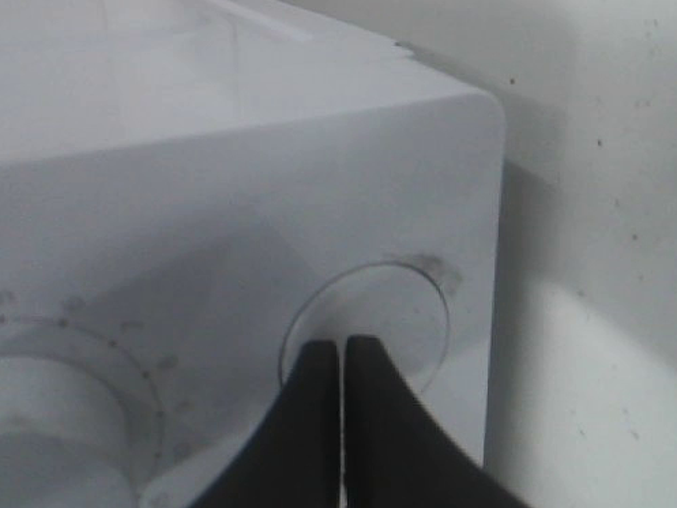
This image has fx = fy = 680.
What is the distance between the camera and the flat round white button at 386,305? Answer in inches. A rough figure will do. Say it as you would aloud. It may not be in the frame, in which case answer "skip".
five inches

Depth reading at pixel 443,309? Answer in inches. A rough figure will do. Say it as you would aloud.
five inches

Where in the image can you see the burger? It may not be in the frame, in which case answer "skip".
skip

